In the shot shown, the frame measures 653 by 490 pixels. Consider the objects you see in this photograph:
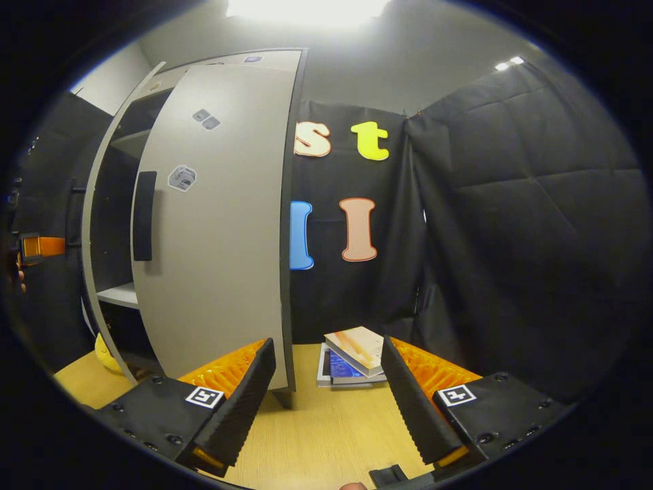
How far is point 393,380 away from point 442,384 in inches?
1.55

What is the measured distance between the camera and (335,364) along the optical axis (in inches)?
23.39

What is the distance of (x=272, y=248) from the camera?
12.93 inches

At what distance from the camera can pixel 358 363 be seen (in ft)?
1.81

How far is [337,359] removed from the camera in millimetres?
620

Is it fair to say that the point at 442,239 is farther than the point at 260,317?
Yes

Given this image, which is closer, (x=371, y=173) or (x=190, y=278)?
(x=190, y=278)

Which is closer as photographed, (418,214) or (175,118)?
(175,118)

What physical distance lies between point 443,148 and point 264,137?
0.79 m

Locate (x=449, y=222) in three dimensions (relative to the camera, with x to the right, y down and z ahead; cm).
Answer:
(48.9, -10.3, 76.5)

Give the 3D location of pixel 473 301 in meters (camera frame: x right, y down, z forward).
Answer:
(0.534, 0.231, 0.634)

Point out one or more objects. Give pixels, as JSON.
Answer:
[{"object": "desk", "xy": [327, 422]}, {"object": "shoe cabinet", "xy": [116, 203]}]

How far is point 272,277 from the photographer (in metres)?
0.33

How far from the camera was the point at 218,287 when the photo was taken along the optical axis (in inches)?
11.50

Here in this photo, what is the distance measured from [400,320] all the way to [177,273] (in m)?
0.96

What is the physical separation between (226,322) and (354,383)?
1.509ft

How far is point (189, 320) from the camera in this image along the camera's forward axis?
0.27 metres

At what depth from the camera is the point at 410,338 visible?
3.002 ft
